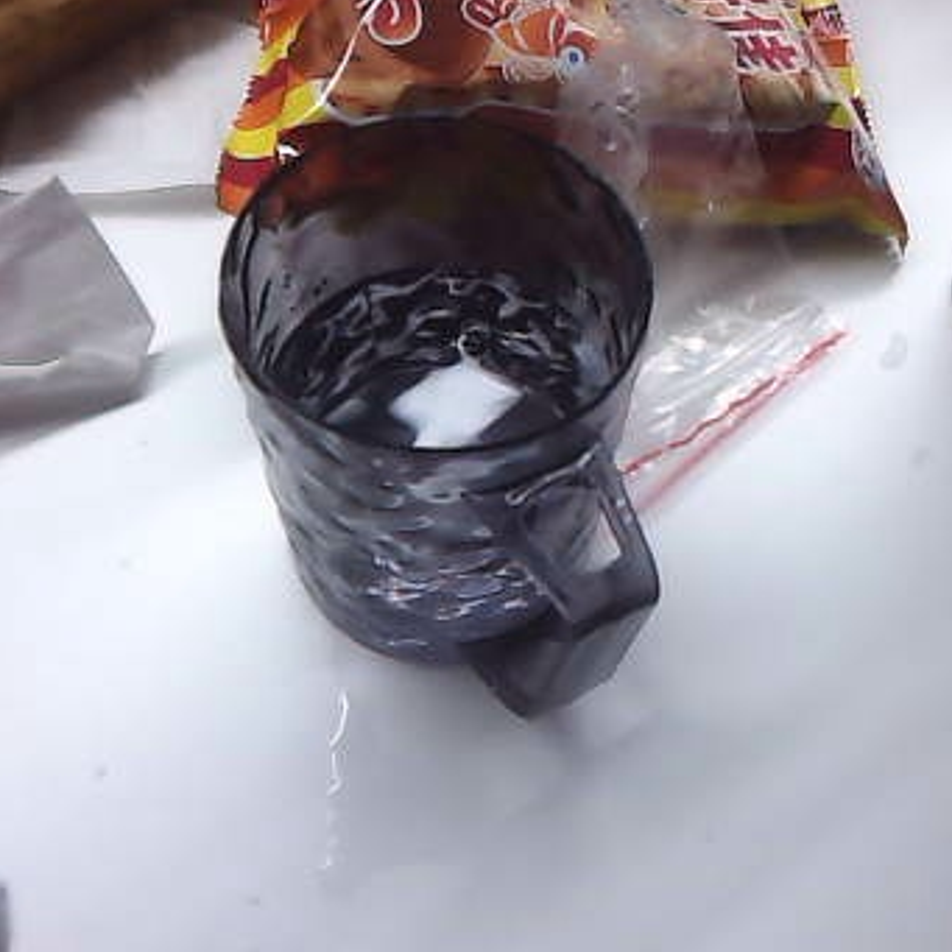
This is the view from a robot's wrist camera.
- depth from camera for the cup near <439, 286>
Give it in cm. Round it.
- 27 centimetres
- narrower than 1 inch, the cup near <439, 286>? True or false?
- false
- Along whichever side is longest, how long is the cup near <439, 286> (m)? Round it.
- 0.11 metres
